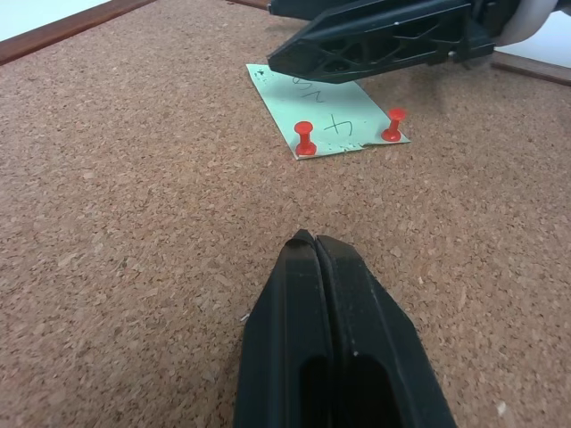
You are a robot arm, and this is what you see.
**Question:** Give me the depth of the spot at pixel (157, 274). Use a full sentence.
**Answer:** The distance between the lens and the spot at pixel (157, 274) is 9.9 cm.

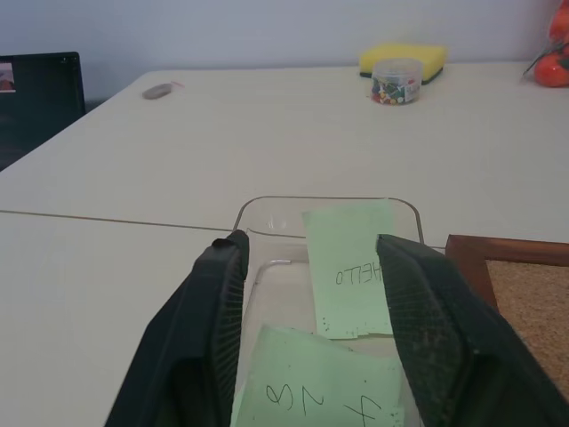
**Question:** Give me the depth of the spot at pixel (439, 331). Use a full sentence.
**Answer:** The distance between the lens and the spot at pixel (439, 331) is 6.3 cm.

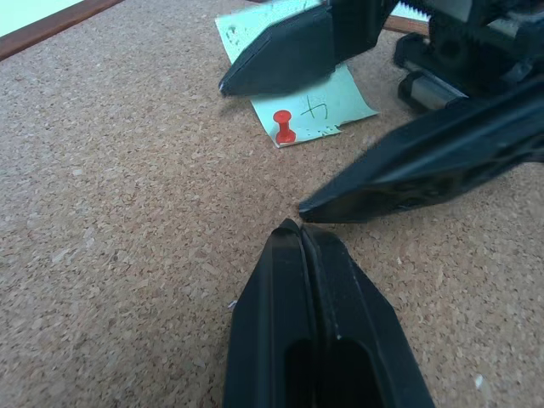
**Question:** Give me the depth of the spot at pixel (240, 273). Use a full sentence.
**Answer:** The distance between the lens and the spot at pixel (240, 273) is 9.8 cm.

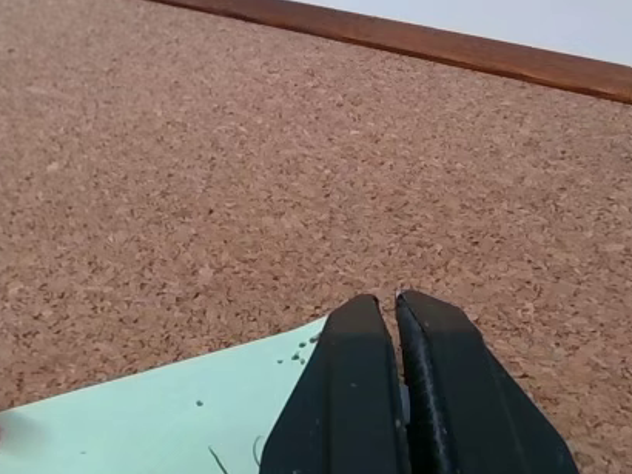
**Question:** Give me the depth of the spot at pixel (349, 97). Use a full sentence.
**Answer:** The distance between the lens and the spot at pixel (349, 97) is 17.8 cm.

